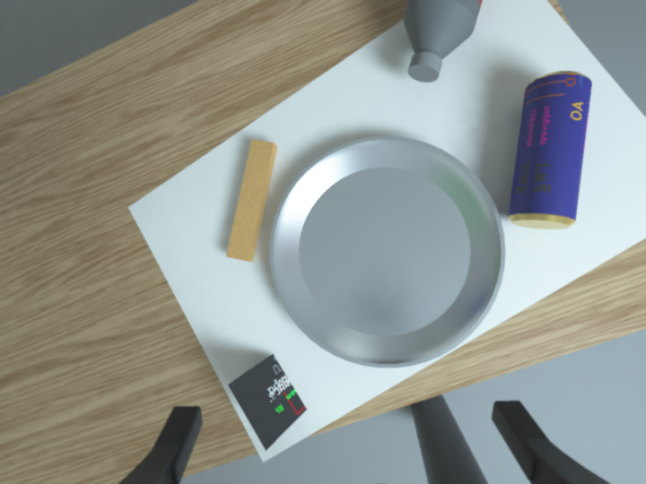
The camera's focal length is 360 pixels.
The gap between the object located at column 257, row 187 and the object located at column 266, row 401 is 3.9 in.
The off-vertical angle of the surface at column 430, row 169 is 60 deg.
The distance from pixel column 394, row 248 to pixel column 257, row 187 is 6.2 in.
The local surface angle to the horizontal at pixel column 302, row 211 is 29 deg.
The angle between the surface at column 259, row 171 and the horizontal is 0 deg.
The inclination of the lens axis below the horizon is 80 deg.
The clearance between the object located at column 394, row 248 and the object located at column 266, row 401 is 1.9 in.
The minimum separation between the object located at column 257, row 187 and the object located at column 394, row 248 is 0.8 in.
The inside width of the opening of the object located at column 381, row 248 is 8.7 in.
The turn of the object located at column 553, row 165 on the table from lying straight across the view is 81 deg.
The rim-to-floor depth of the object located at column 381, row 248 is 0.6 in.
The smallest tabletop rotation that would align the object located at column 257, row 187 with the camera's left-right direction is 78 deg.
